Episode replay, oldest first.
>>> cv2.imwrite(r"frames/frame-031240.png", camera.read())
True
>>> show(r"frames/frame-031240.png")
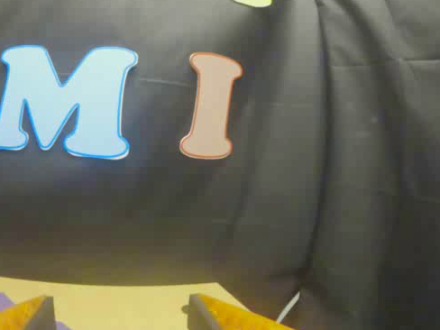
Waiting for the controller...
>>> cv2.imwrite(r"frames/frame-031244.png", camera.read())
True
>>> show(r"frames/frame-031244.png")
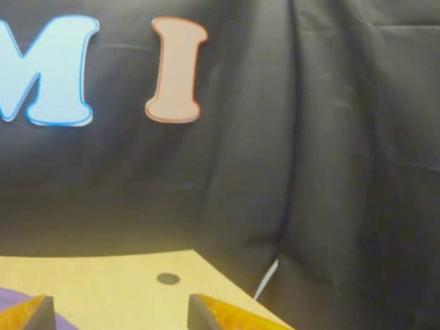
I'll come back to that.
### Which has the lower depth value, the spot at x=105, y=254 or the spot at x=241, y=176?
spot at x=105, y=254

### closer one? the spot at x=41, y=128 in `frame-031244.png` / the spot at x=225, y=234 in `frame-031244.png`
spot at x=41, y=128 in `frame-031244.png`

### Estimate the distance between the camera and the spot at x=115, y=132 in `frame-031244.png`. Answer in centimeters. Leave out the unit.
63.1

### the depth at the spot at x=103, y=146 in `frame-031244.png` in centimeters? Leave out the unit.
62.0

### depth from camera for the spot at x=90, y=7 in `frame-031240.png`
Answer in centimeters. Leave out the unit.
60.7

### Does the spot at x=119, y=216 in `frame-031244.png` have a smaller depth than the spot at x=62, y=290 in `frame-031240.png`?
no

